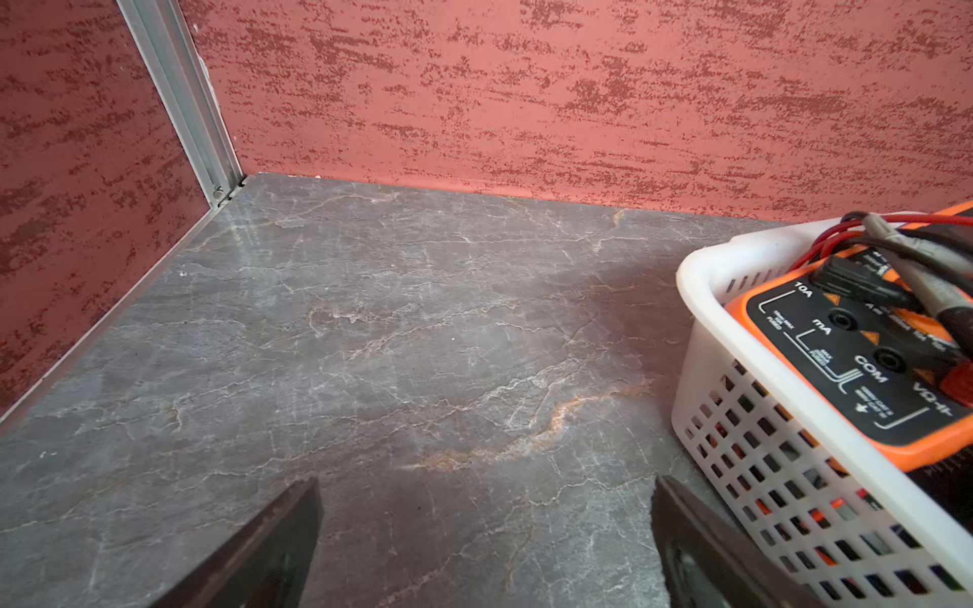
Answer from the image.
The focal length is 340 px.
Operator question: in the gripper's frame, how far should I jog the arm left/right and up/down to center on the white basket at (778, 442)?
Right: 12.0 cm, then down: 2.2 cm.

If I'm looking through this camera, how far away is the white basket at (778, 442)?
13.8 cm.

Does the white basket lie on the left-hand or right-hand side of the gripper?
Right.

